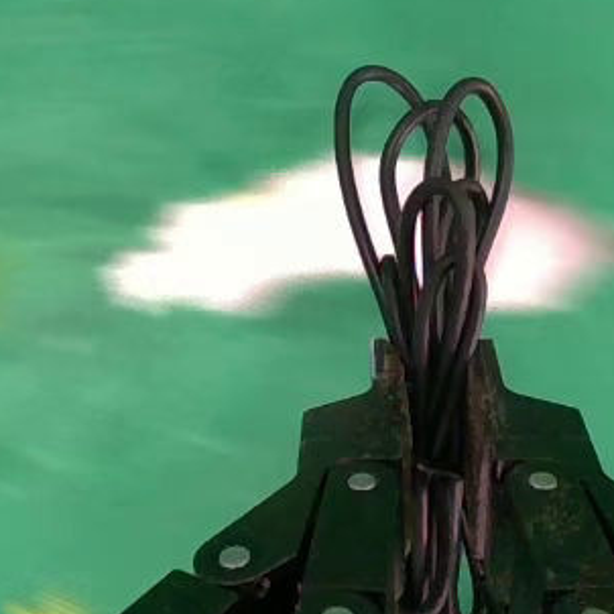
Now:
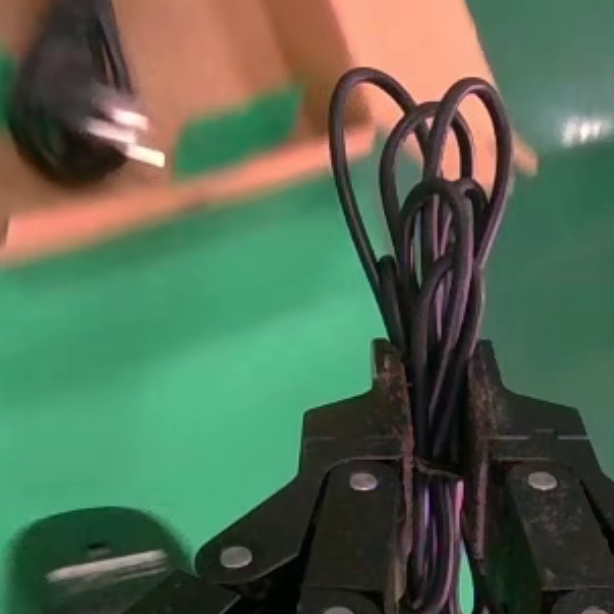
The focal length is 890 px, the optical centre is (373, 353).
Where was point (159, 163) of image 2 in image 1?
out of view
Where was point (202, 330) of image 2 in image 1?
out of view
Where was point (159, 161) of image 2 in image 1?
out of view
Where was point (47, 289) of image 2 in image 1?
out of view
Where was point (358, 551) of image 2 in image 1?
on the gripper
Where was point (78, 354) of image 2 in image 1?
out of view
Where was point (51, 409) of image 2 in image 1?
out of view
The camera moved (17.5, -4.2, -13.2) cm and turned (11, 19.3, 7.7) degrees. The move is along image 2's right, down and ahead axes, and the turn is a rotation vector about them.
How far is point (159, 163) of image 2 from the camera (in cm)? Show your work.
In image 1: out of view, so can't triangulate
Depth ~ 41.3 cm
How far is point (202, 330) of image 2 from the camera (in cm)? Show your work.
In image 1: out of view, so can't triangulate
Depth ~ 41.6 cm
